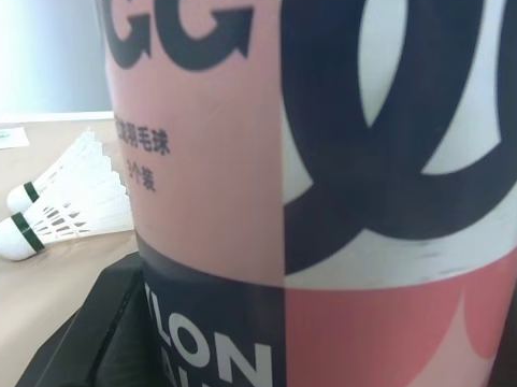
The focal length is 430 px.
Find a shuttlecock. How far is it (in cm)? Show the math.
Location: (77, 212)
Edge pixels: (51, 187), (65, 240)
Size in pixels = sqrt((65 - 51)^2 + (240 - 187)^2) = 55 px
Actual size: about 3.4 cm
Depth = focal length * actual size / size in pixels = 430 * 3.4 / 55 = 26.6 cm
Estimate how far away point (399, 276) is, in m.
0.05
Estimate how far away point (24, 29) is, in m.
0.79
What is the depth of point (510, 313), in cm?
6.8
